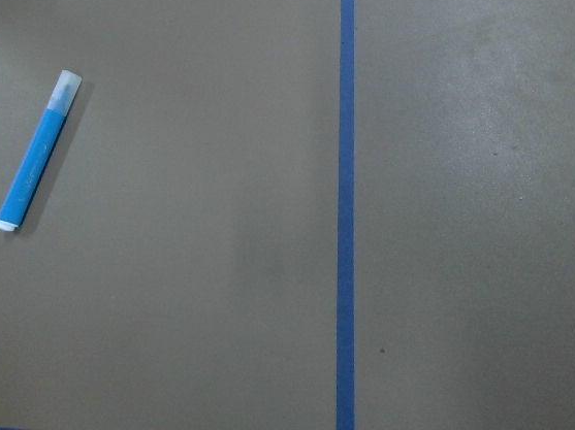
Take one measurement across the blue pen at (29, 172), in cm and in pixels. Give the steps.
Actual size: about 13.3 cm
Endpoints: (4, 230), (73, 73)
Size in pixels = sqrt((73 - 4)^2 + (230 - 73)^2) = 171 px
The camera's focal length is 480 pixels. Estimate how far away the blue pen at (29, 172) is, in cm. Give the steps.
Distance = focal length * actual size / size in pixels = 480 * 13.3 / 171 = 37.3 cm
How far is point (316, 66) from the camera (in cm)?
34.0
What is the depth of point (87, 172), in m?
0.363
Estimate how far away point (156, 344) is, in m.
0.301
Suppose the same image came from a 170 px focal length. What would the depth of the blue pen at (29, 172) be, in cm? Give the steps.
Distance = focal length * actual size / size in pixels = 170 * 13.3 / 171 = 13.2 cm
